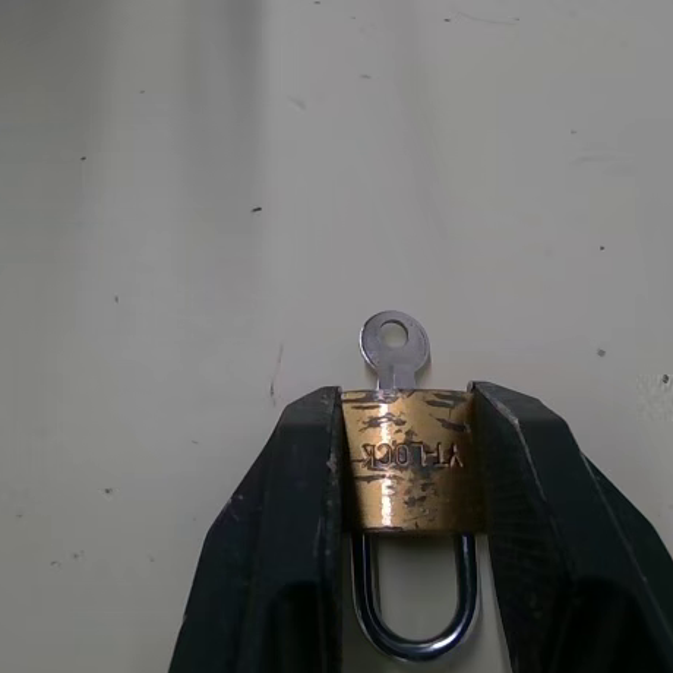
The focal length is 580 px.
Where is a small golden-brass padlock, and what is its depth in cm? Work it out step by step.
Pixel: (416, 483)
Endpoints: (411, 390), (415, 533)
Size in the image = √((415 - 411)² + (533 - 390)²) = 143 px
True size ≈ 2.2 cm
Distance = focal length · true size / size in the image = 580 · 2.2 / 143 = 8.9 cm
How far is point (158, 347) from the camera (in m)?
0.108
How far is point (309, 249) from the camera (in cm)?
11.8
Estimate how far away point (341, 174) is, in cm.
12.5
